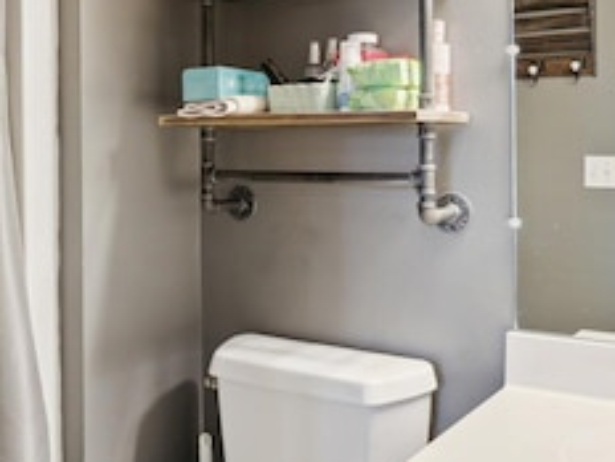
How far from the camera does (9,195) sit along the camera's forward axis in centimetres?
145

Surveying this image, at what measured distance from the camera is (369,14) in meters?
1.67

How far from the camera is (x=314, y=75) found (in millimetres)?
1643

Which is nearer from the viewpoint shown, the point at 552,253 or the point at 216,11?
the point at 552,253

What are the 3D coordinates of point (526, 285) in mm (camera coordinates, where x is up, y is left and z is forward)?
(-102, -408, 1533)

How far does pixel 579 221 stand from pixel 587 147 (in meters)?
0.14

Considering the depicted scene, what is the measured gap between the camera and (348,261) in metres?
1.72

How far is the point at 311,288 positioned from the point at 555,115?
62cm

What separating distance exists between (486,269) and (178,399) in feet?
2.60

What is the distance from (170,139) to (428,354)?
0.75 m

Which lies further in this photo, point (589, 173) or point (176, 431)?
point (176, 431)

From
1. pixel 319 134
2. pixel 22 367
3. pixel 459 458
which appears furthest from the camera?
pixel 319 134

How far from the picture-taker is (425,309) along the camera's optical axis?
1.64 m

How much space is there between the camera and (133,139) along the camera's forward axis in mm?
1731

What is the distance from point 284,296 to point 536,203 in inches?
23.3

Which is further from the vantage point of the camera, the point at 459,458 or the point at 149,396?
the point at 149,396

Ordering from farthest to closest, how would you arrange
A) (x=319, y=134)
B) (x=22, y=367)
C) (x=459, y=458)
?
(x=319, y=134), (x=22, y=367), (x=459, y=458)

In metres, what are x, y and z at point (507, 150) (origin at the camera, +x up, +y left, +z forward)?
(0.15, -0.38, 1.54)

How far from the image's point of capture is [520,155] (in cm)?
153

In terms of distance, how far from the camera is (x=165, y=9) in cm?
180

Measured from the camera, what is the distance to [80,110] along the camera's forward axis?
1.60 m

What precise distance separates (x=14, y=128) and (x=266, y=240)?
0.61 metres

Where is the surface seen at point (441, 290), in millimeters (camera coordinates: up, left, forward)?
(-119, -264, 1620)
